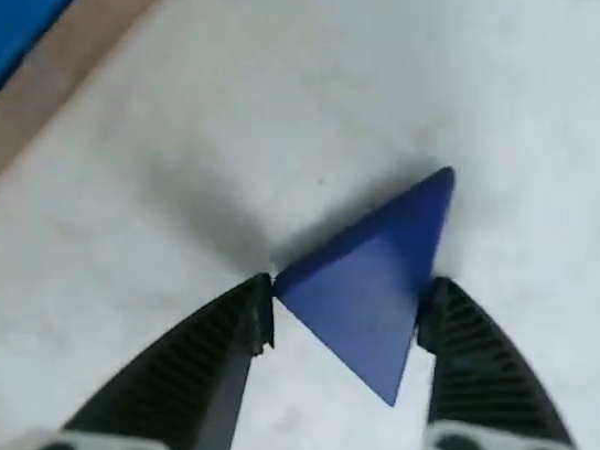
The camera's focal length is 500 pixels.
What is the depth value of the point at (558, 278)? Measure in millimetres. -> about 112 millimetres
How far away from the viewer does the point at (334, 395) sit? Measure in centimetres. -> about 13.8 centimetres
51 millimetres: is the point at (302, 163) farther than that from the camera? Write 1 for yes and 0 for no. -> 1
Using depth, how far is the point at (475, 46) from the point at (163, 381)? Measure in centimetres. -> about 8.3 centimetres
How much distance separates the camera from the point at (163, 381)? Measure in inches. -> about 3.6 inches
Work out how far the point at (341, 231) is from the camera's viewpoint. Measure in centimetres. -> about 11.1 centimetres
